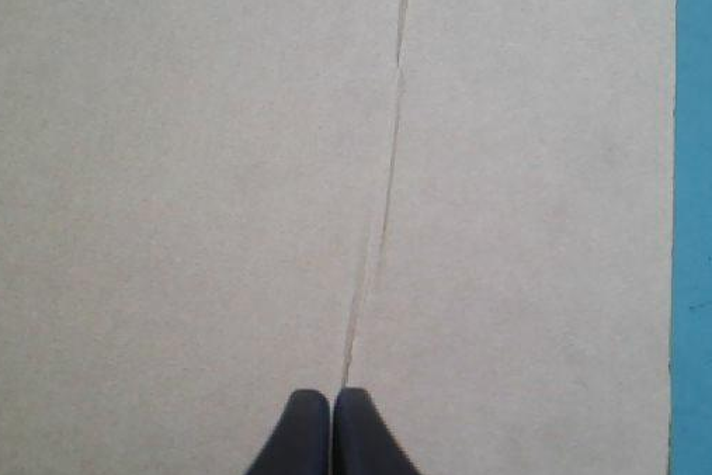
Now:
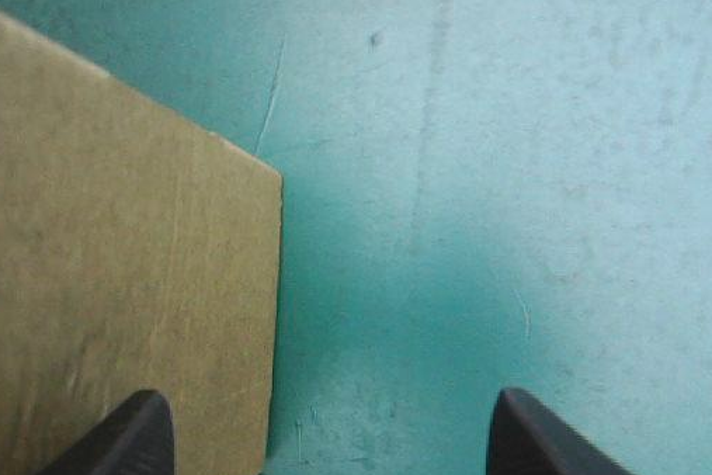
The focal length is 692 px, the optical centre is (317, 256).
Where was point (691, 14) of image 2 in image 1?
out of view
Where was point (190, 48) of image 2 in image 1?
out of view
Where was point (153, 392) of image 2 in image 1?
on the gripper
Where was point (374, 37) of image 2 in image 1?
out of view
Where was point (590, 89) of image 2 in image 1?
out of view
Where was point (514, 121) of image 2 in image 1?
out of view
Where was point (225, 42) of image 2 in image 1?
out of view
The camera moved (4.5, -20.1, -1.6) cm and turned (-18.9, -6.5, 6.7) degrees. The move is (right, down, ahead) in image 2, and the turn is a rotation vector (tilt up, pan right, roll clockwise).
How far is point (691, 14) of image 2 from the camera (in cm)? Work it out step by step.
Match in image 1: out of view, so can't triangulate
Depth ~ 21.2 cm
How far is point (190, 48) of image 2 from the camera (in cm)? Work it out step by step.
Match in image 1: out of view, so can't triangulate
Depth ~ 24.3 cm
